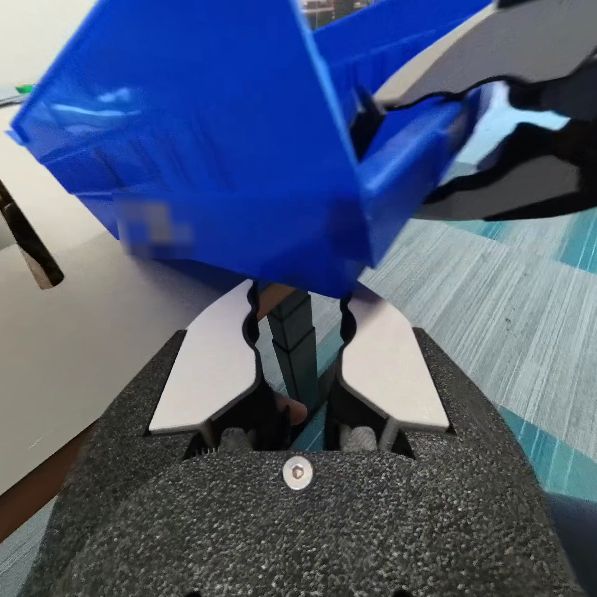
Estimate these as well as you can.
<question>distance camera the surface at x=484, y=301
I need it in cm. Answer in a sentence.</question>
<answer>That's 114.3 cm.</answer>
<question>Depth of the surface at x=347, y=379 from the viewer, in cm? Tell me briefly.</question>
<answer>7.3 cm, roughly.</answer>
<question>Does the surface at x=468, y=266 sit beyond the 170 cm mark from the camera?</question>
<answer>No.</answer>
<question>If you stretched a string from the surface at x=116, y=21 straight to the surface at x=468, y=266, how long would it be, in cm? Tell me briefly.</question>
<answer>Just about 153.0 cm.</answer>
